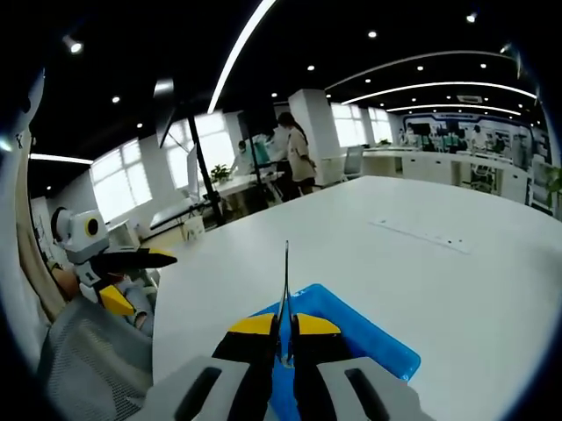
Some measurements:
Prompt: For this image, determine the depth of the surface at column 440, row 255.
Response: 1 ft.

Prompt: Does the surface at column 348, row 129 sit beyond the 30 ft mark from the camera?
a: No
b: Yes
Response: a

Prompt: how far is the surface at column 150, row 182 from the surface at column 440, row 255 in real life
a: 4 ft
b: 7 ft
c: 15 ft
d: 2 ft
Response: c

